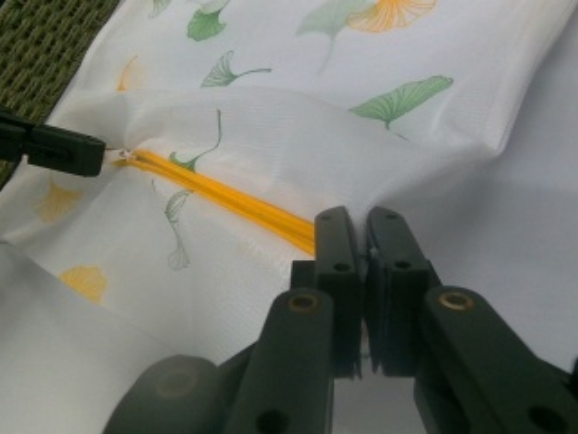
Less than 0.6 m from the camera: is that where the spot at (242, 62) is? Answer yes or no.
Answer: Yes.
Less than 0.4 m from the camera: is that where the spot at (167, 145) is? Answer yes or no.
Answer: Yes.
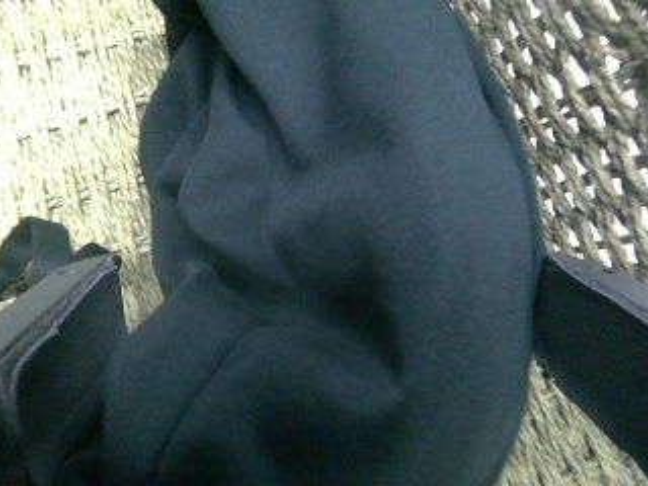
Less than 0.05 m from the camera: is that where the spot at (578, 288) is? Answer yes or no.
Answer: No.
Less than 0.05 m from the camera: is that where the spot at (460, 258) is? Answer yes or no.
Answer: No.
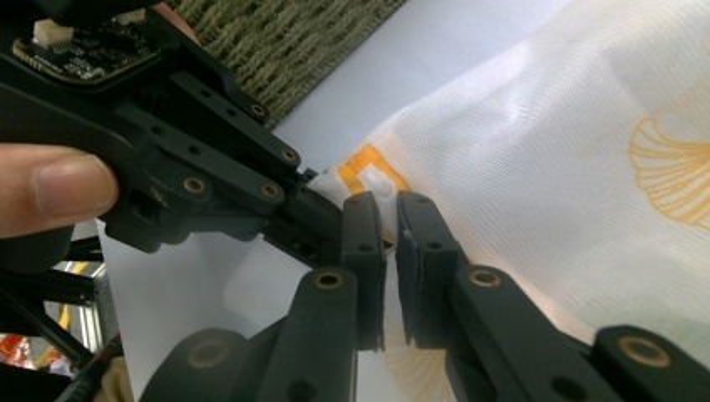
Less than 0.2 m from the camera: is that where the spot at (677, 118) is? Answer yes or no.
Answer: Yes.
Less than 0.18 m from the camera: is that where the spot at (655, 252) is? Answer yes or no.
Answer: Yes.
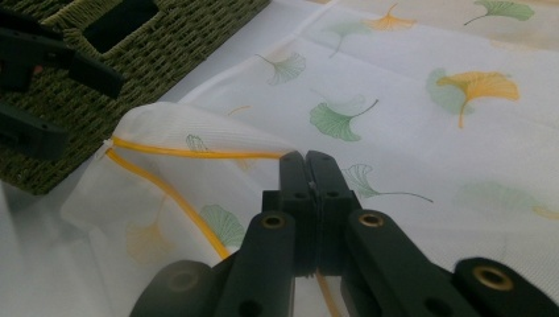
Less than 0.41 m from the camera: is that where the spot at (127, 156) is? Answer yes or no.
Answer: Yes.
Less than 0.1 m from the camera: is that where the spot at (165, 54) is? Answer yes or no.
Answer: No.
